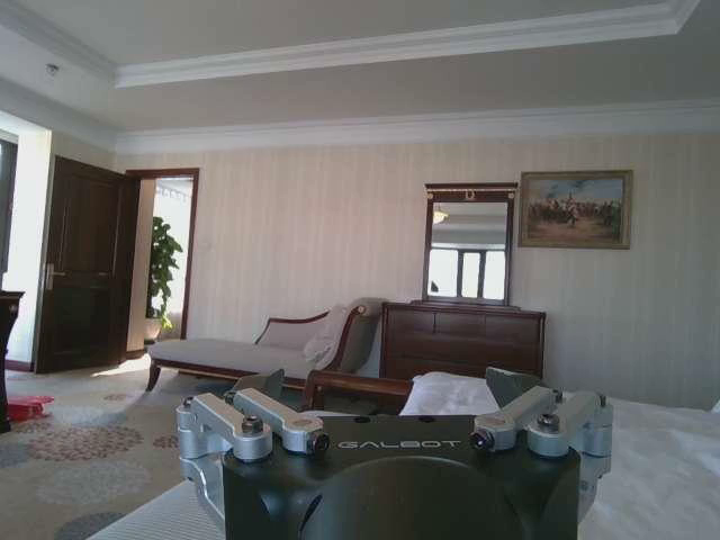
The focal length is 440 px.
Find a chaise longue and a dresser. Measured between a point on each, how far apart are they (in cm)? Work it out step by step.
Chaise longue: pixel (333, 340), depth: about 324.3 cm
Dresser: pixel (451, 338), depth: about 317.7 cm
Difference in the image plane: about 85.0 cm
Depth difference = 324.3 - 317.7 = 6.6 cm
Total distance = sqrt(difference in the image plane^2 + depth difference^2) = sqrt(85.0^2 + 6.6^2) = 85.3 cm
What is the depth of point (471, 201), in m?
3.62
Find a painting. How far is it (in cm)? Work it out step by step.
Position in the image: (568, 208)
Edge pixels: (576, 172), (576, 246)
Apparent size = 246 - 172 = 74 px
Actual size: about 58.0 cm
Distance from the camera = focal length * actual size / apparent size = 440 * 58.0 / 74 = 344.9 cm
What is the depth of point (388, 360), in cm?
329.9
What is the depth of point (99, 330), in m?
4.44
